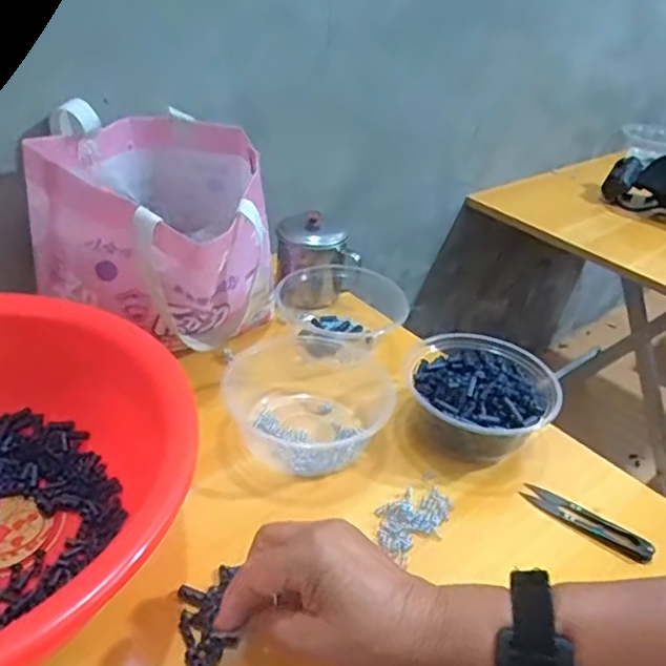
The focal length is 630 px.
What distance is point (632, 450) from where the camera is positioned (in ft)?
4.367

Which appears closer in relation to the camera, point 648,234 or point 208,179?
point 208,179

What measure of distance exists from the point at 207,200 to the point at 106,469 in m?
0.311

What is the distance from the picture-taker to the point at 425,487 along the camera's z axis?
1.687 feet

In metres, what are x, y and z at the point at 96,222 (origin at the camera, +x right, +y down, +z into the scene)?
(-0.196, -0.092, 0.521)

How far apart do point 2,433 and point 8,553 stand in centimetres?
10.7

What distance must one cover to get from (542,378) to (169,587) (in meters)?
0.352

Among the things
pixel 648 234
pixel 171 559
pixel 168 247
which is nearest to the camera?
pixel 171 559

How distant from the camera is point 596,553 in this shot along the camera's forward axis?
1.565ft

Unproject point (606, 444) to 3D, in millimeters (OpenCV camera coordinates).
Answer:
(585, 239, 1347)

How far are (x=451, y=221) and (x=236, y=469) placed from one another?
2.135 feet

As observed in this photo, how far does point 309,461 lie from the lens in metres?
0.516

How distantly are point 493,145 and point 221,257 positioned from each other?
653 mm

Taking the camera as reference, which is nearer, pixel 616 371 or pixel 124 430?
pixel 124 430

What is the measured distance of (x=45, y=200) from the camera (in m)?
0.547

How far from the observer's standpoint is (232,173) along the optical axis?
648 mm

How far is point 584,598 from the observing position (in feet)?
1.041

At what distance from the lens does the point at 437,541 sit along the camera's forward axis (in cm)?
47.3

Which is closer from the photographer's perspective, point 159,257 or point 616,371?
point 159,257

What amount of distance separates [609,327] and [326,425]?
1256 millimetres

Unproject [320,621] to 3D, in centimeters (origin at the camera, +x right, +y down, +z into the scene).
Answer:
(-0.6, 15.2, 33.1)

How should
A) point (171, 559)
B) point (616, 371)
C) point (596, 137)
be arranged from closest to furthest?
point (171, 559)
point (596, 137)
point (616, 371)

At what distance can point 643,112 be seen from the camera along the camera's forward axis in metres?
1.198
